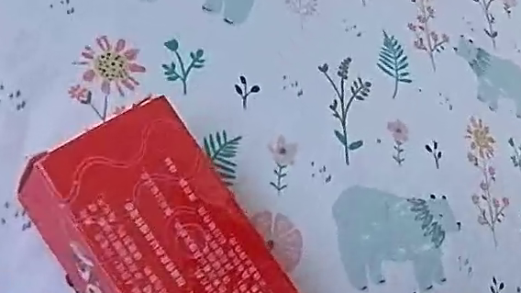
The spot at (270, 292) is 2.4 cm above the table.
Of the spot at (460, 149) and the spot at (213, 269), the spot at (460, 149) is lower.
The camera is 14.7 cm above the table.
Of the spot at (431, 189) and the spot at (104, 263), the spot at (431, 189) is lower.
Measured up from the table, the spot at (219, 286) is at 2.4 cm.
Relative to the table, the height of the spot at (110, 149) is 2.4 cm.
